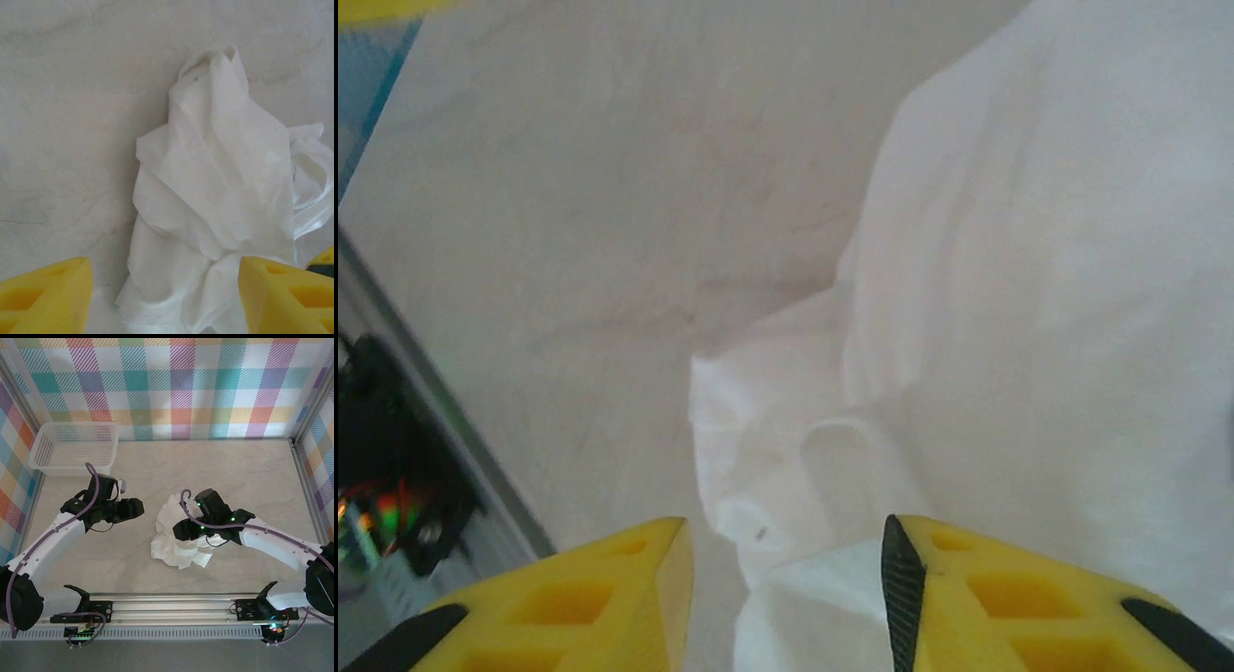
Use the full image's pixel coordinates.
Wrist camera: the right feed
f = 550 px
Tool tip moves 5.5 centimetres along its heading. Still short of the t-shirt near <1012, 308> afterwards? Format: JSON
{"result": true}
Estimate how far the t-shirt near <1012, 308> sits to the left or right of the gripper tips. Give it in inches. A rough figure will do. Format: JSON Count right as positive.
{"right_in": 3}
